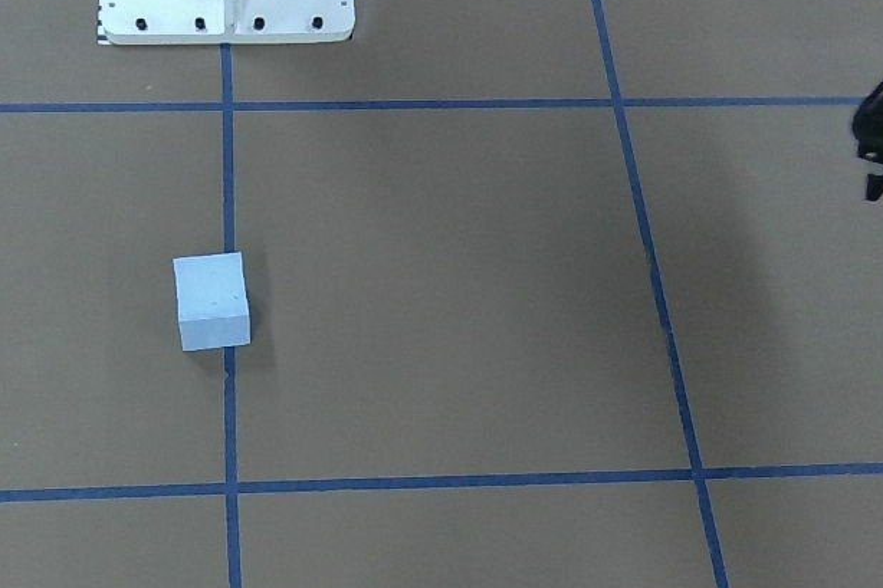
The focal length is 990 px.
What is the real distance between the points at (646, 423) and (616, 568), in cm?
13.8
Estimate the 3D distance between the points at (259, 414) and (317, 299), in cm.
12.6
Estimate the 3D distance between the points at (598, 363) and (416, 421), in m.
0.178
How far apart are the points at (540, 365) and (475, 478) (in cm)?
12.4
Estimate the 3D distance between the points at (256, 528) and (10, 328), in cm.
28.6
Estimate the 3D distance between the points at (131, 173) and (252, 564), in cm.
40.0
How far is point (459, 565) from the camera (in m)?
0.813
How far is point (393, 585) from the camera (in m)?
0.805
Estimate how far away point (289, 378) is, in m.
0.877
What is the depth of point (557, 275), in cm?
93.3
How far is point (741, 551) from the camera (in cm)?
83.3
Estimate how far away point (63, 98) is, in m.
0.990
